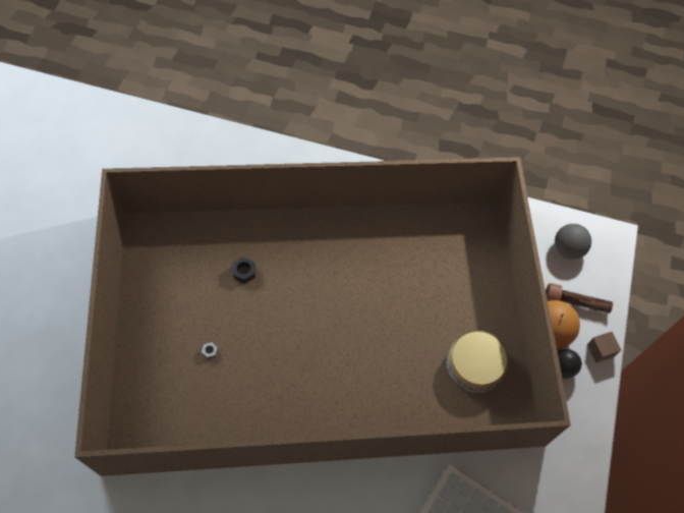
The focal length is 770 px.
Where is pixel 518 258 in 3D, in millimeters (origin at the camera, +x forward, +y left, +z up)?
(1127, -263, -2)

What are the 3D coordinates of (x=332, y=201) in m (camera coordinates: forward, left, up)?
(1.193, 0.015, 0.086)

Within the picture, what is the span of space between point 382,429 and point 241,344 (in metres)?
0.233

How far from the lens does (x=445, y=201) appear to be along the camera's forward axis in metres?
1.212

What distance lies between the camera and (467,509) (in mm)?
996

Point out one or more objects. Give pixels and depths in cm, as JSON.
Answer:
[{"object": "ball", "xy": [573, 241], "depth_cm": 113.6}, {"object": "block", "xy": [604, 347], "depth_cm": 108.5}, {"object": "can", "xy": [477, 361], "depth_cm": 106.4}]

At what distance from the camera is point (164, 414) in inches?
41.61

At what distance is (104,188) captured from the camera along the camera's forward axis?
1.077 meters

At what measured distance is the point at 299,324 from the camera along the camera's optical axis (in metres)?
1.120

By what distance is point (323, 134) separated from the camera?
7.095 ft

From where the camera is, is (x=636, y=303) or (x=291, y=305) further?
(x=636, y=303)

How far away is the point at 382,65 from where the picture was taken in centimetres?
228.0

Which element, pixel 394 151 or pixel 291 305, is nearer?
pixel 291 305

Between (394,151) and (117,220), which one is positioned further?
(394,151)

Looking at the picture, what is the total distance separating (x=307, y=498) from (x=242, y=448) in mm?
141

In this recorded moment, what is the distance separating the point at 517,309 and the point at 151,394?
542 millimetres

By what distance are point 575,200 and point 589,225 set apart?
92.2 cm

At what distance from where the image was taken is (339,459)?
3.386 feet
